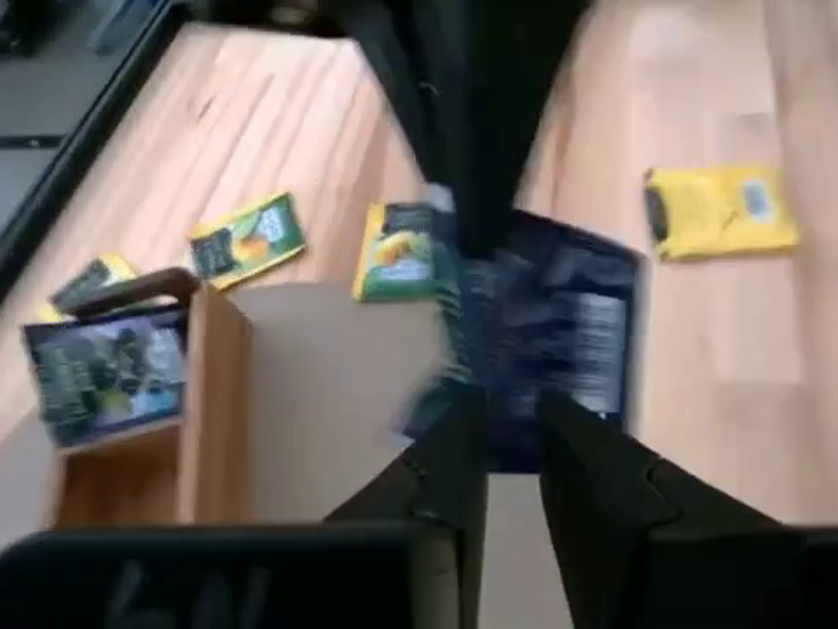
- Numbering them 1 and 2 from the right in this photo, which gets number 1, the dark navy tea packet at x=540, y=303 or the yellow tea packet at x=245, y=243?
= the dark navy tea packet
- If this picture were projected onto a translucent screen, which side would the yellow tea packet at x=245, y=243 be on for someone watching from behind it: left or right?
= right
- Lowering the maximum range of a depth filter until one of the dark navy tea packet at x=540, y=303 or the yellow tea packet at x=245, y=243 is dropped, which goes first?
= the yellow tea packet
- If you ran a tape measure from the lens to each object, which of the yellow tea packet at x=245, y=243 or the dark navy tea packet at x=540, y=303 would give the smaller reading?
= the dark navy tea packet
